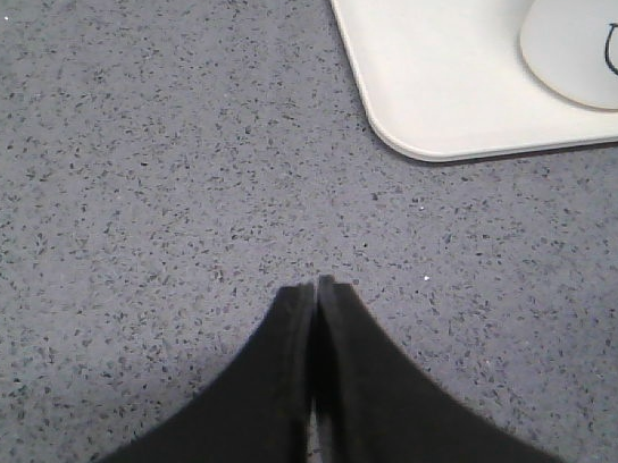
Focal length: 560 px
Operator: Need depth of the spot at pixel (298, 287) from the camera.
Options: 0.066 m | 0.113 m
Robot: 0.113 m
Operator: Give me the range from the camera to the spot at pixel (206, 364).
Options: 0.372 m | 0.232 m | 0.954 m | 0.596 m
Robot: 0.232 m
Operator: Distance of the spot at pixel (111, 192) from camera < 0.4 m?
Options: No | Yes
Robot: Yes
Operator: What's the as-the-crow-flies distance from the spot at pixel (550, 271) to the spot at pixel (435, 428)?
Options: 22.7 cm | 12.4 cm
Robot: 22.7 cm
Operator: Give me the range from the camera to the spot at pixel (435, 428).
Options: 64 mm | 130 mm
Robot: 64 mm
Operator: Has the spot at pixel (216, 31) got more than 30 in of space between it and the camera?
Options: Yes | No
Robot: No
